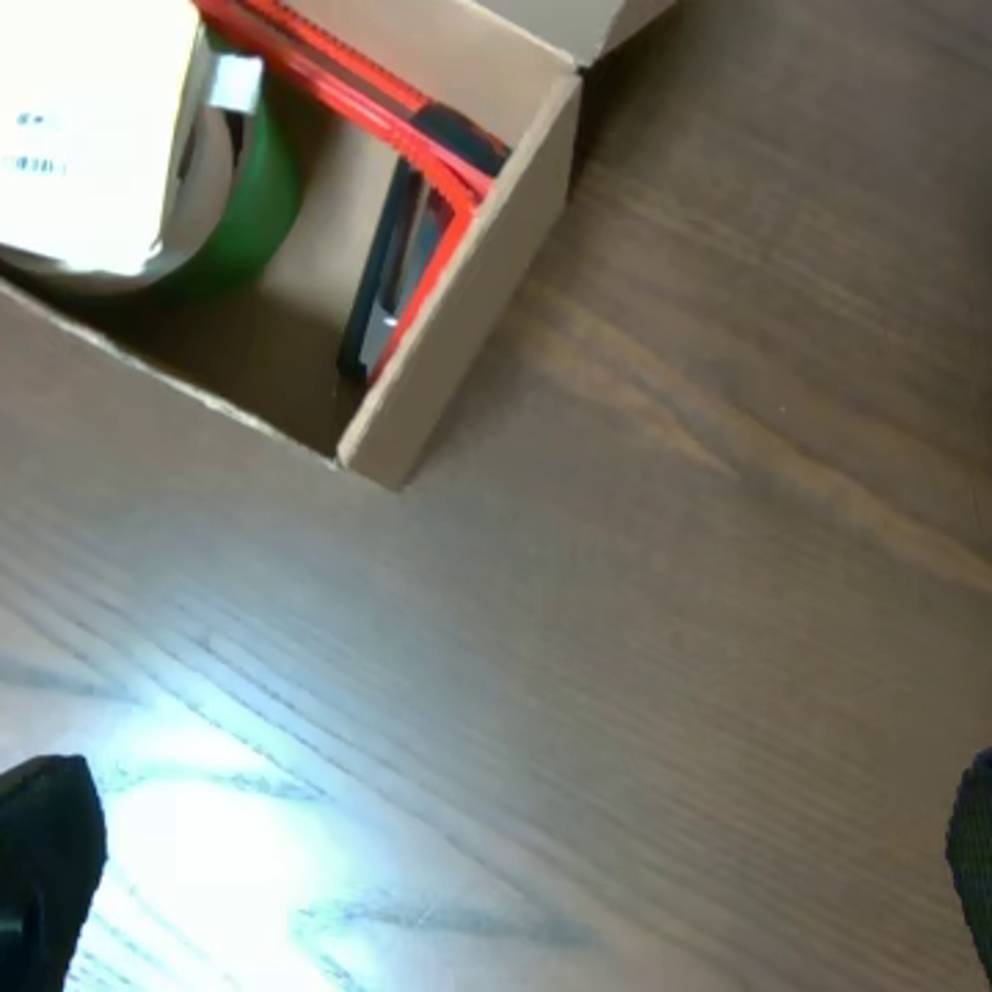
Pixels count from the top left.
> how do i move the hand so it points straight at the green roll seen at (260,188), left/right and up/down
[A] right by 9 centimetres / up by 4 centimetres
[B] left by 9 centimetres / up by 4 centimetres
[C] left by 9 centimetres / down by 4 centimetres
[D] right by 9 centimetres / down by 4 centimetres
[B] left by 9 centimetres / up by 4 centimetres
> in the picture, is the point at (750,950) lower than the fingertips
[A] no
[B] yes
[B] yes
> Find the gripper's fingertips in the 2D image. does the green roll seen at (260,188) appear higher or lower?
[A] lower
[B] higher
[B] higher
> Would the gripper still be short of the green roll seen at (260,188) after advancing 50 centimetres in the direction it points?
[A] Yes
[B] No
[B] No
